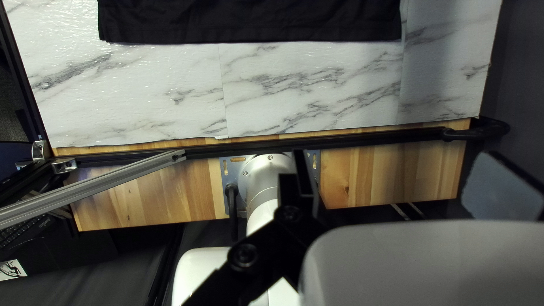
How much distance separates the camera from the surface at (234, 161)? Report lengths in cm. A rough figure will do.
roughly 55 cm
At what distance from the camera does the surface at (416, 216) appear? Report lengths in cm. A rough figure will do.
roughly 62 cm
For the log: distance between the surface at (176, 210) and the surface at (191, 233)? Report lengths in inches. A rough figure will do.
roughly 22 in
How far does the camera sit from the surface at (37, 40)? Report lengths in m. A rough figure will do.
roughly 0.46 m
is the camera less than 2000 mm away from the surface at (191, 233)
yes
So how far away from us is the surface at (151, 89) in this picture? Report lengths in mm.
roughly 495 mm
